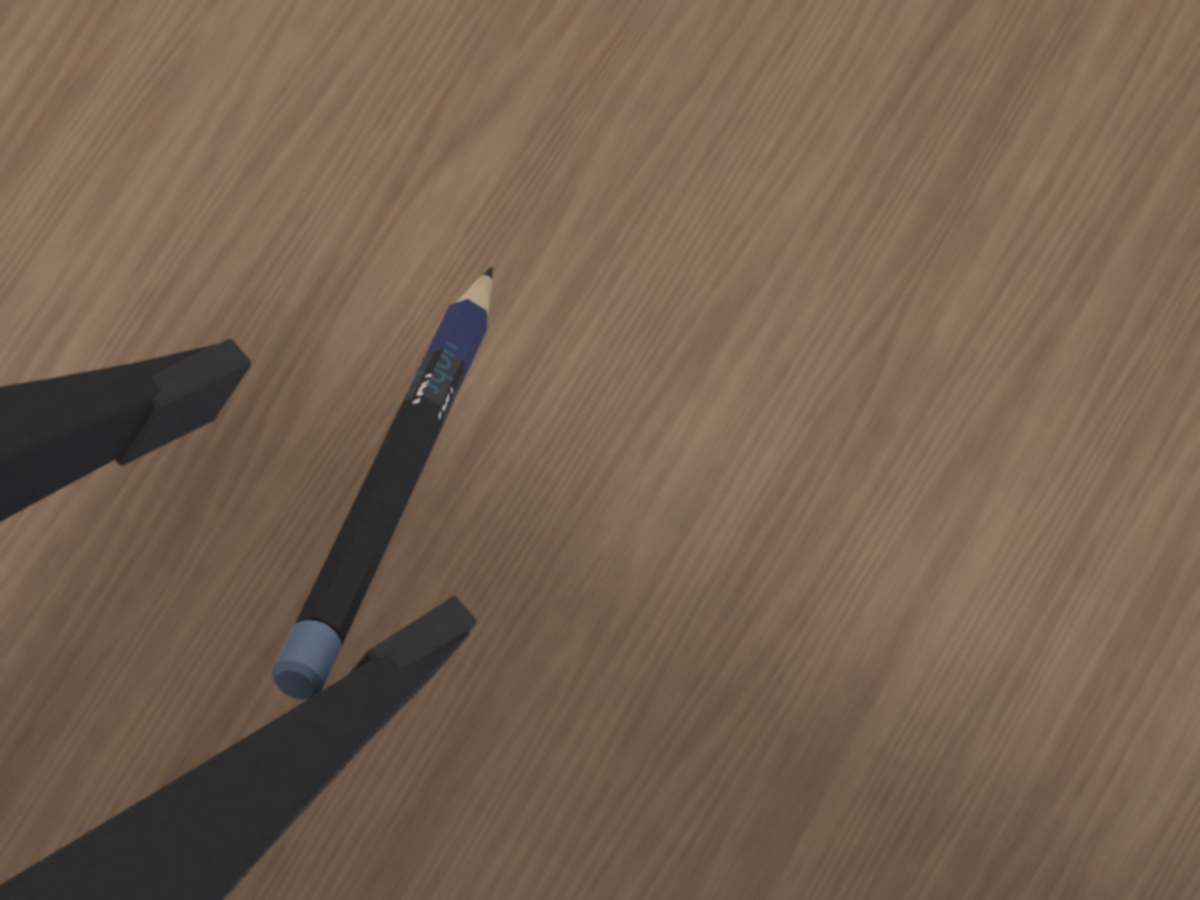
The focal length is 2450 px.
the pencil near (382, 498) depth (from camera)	379 millimetres
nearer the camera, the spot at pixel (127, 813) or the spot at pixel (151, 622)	the spot at pixel (127, 813)
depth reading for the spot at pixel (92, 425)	351 millimetres
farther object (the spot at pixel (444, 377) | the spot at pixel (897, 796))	the spot at pixel (897, 796)
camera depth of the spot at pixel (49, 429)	344 millimetres
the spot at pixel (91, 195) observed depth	1575 millimetres
